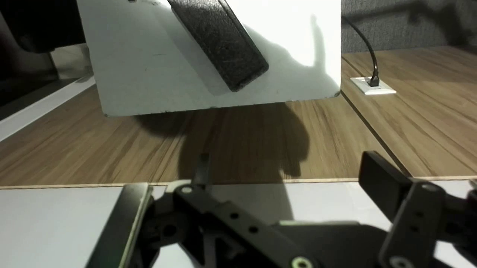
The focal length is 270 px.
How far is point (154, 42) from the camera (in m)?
0.326
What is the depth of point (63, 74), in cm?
121.0
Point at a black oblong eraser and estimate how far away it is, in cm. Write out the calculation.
Position in the image: (207, 18)
Edge pixels: (200, 47), (238, 20)
Size in pixels = √((238 - 200)² + (47 - 20)²) = 47 px
Actual size ≈ 5.0 cm
Distance = focal length · actual size / size in pixels = 270 · 5.0 / 47 = 28.7 cm
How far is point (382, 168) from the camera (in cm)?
13.7
